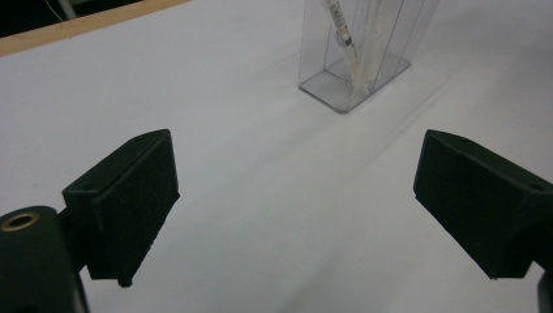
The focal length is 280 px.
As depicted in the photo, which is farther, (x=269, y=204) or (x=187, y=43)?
(x=187, y=43)

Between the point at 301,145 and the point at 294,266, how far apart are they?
0.098 metres

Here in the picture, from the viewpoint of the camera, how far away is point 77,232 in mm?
61

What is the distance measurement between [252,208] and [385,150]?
0.384ft

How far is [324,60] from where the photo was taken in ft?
0.780

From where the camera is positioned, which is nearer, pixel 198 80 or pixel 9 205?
pixel 9 205

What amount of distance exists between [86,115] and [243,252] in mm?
194

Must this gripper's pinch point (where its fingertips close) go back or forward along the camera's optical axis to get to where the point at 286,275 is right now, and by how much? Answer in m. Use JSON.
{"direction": "forward", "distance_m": 0.052}

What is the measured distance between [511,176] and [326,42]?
187 millimetres

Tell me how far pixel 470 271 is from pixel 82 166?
273 millimetres

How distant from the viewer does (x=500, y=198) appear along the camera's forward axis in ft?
0.219

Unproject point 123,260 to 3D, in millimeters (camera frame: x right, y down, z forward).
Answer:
(-37, 25, 68)

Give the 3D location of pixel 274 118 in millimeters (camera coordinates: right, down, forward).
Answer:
(-2, -34, 251)

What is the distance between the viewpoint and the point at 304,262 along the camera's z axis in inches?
6.63

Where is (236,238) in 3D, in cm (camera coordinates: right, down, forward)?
(-2.5, 5.1, 17.8)

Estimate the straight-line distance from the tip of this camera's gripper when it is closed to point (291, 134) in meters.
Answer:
0.128

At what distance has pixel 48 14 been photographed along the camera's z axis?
1.366 meters

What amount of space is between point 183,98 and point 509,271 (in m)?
0.260

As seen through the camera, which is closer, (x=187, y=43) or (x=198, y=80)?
(x=198, y=80)

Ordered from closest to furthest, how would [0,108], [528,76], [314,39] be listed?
1. [314,39]
2. [0,108]
3. [528,76]

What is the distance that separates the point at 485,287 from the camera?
0.526ft

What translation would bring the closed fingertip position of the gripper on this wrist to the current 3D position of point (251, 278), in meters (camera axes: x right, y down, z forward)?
(-0.025, 0.068, 0.051)

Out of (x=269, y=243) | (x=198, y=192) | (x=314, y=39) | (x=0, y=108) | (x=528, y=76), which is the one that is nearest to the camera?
(x=269, y=243)

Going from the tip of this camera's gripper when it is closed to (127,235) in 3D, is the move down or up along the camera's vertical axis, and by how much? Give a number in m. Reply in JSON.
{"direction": "down", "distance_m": 0.017}

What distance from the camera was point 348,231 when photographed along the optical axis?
7.16 inches

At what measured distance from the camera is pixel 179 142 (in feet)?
0.758

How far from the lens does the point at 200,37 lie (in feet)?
1.132
